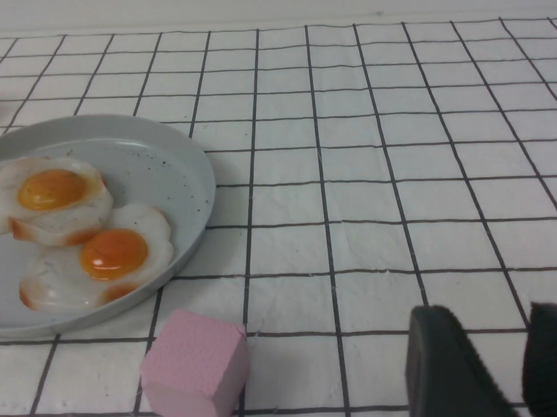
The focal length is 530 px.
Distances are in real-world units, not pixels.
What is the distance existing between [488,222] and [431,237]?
0.038 meters

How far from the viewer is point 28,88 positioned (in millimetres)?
455

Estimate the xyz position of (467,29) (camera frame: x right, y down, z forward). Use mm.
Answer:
(182, -174, 515)

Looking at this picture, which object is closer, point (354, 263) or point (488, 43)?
point (354, 263)

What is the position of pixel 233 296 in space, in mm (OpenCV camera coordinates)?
(-24, 48, 283)

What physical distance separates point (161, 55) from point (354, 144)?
0.220 metres

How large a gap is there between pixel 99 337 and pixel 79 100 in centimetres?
24.3

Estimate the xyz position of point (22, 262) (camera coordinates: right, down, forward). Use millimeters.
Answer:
(-148, 31, 305)

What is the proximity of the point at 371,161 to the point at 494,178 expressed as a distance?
80mm

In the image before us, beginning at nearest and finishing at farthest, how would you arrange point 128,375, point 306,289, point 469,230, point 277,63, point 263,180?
point 128,375 < point 306,289 < point 469,230 < point 263,180 < point 277,63

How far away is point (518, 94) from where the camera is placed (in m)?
0.424

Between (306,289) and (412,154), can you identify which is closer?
(306,289)

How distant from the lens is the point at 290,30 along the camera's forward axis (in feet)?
1.717

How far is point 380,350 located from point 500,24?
15.73 inches

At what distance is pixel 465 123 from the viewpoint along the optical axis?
39.7cm

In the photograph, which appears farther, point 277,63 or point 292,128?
point 277,63

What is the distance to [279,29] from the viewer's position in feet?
1.726

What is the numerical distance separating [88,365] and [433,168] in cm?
24.5

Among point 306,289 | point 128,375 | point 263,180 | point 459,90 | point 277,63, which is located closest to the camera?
point 128,375

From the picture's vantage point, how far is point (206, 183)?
13.42 inches

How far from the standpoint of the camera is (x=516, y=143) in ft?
1.232

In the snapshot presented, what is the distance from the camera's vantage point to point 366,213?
32.7 cm

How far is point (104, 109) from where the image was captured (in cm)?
42.7
